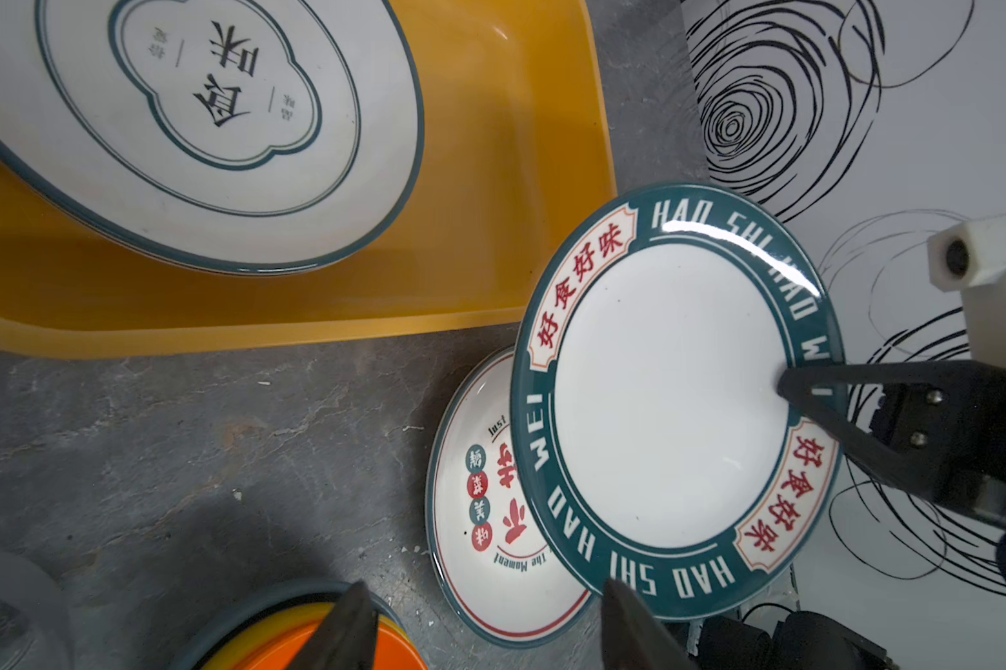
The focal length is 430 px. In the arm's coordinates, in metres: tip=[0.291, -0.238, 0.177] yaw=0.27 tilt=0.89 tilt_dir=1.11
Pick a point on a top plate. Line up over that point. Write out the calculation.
Top plate: at (677, 472)
Where the gripper would land: (274, 499)
Gap right in the picture ≈ 0.166 m
Gap up in the picture ≈ 0.010 m
Picture right, in the arm's axes = (cos(yaw), sin(yaw)) = (cos(0.27), sin(0.27)) = (0.964, 0.267)
Picture up, in the arm's axes = (-sin(yaw), cos(yaw)) = (-0.267, 0.964)
Move = gap right × picture right + gap up × picture up = 0.166 × (0.964, 0.267) + 0.010 × (-0.267, 0.964) = (0.157, 0.054) m
New position = tip + move = (0.291, -0.238) + (0.157, 0.054) = (0.448, -0.184) m
Distance to move = √(0.157² + 0.054²) = 0.166 m
Lined up to begin with (within 0.02 m)? 0.166 ≥ 0.02, so no
